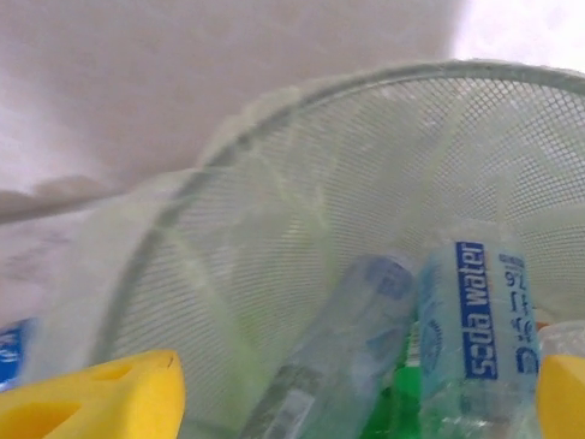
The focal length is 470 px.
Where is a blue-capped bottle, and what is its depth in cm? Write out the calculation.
Location: (476, 312)
Edges: (420, 355), (537, 350)
Apparent span = sqrt((537 - 420)^2 + (355 - 350)^2) = 117 px
Actual span: about 5.8 cm
Depth = focal length * actual span / apparent span = 470 * 5.8 / 117 = 23.3 cm
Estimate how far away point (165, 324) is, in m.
0.197
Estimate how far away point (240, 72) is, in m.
0.468
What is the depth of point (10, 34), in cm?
40.1
